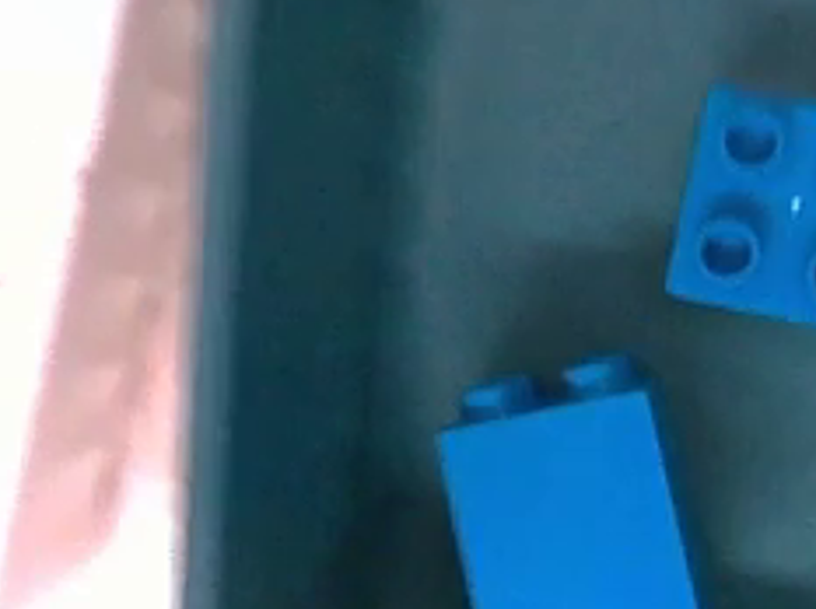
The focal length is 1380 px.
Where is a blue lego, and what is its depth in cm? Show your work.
Location: (562, 495)
Endpoints: (459, 547), (674, 500)
Apparent size = √((674 - 459)² + (547 - 500)²) = 220 px
Physical size ≈ 3.2 cm
Distance from the camera = focal length × physical size / apparent size = 1380 × 3.2 / 220 = 20.1 cm
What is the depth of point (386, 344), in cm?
22.8
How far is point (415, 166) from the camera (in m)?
0.229
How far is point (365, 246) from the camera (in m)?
0.218
